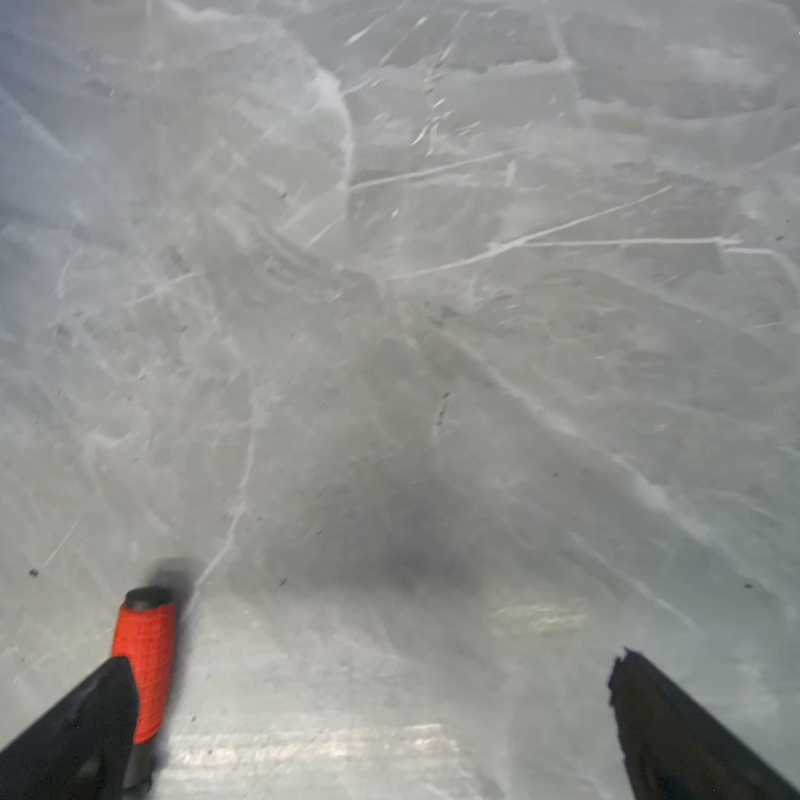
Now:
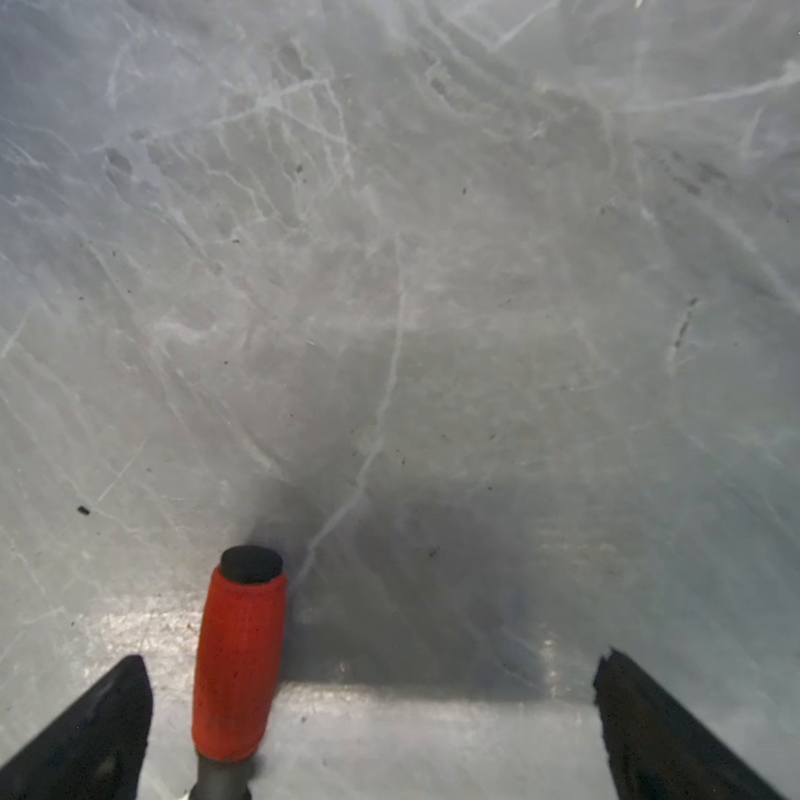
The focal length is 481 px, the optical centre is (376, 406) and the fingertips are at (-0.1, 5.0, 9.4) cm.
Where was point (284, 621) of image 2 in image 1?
[175, 641]
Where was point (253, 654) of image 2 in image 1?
[146, 665]
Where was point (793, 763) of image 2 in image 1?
[551, 719]
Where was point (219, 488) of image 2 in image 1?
[131, 548]
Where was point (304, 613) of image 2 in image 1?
[192, 635]
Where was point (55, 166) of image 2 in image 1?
[21, 338]
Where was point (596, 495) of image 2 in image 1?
[393, 531]
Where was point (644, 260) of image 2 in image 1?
[412, 370]
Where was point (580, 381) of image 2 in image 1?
[376, 454]
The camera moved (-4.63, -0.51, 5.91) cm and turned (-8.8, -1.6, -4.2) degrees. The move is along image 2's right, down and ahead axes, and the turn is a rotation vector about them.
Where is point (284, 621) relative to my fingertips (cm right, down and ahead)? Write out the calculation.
In image 1: (175, 641)
Lens distortion: small
With the camera's turn undone = (175, 641) rotated by (8.8, 1.6, 4.2) degrees = (189, 540)
Disparity in x = 189 - 284 = -95 px
Pixels from centre = 189 - 376 = -187 px
Depth = (focal length * move right - pixels from centre * move ahead) / disparity = (481 * (-4.63) - (-187) * 5.91) / (-95) = (-2227.03 - (-1105.17)) / (-95) = -1121.86 / (-95) = 11.8 cm
Right of the camera ~ -2.3 cm
Down from the camera ~ 4.9 cm
Offset = (right, down, depth) - fingertips = (-2.3, 4.9, 11.8) - (-0.1, 5.0, 9.4) = (-2.2, -0.1, 2.4) cm
Would closing now pinch that exact spot? no
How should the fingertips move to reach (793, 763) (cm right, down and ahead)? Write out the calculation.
In image 1: (551, 719)
Lens distortion: small
With the camera's turn undone = (551, 719) rotated by (8.8, 1.6, 4.2) degrees = (532, 636)
Disparity in x = 532 - 793 = -261 px
Pixels from centre = 532 - 376 = 156 px
Depth = (focal length * move right - pixels from centre * move ahead) / disparity = (481 * (-4.63) - 156 * 5.91) / (-261) = (-2227.03 - 921.96) / (-261) = -3148.99 / (-261) = 12.1 cm
Right of the camera ~ 10.5 cm
Down from the camera ~ 8.4 cm
Offset = (right, down, depth) - fingertips = (10.5, 8.4, 12.1) - (-0.1, 5.0, 9.4) = (10.6, 3.4, 2.7) cm
Would closing now pinch that exact spot? no
